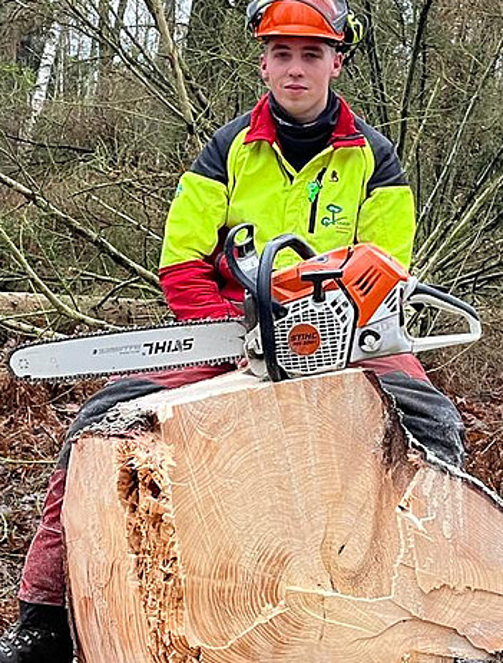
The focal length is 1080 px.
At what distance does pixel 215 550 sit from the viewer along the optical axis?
218 cm

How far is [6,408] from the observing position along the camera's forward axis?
6.54 metres

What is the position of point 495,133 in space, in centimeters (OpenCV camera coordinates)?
(152, -123, 682)

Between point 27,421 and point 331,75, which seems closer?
point 331,75

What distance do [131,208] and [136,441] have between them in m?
4.73

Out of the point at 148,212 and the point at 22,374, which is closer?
the point at 22,374

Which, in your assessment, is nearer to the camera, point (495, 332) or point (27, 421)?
point (27, 421)

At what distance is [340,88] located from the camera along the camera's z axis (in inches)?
246

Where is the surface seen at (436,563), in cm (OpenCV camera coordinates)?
(41, 52, 241)

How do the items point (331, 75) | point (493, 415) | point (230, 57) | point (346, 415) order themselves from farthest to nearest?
point (493, 415)
point (230, 57)
point (331, 75)
point (346, 415)

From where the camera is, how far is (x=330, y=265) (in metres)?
2.40

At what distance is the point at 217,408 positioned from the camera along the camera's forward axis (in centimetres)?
218

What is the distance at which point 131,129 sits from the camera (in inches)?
265

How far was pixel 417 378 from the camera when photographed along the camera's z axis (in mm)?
2782

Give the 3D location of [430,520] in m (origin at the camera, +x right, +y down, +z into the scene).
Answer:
(0.40, 0.42, 2.41)

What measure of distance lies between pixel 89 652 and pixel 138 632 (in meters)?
0.30

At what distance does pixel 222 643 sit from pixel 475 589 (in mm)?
644

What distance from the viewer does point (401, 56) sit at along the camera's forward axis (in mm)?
6361

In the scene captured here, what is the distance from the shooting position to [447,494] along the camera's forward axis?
2438 millimetres

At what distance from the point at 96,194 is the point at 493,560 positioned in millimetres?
4515

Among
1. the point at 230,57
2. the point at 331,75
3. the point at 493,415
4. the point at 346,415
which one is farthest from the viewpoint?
the point at 493,415

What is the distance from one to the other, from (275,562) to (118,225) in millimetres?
4427

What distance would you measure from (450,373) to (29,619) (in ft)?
18.0
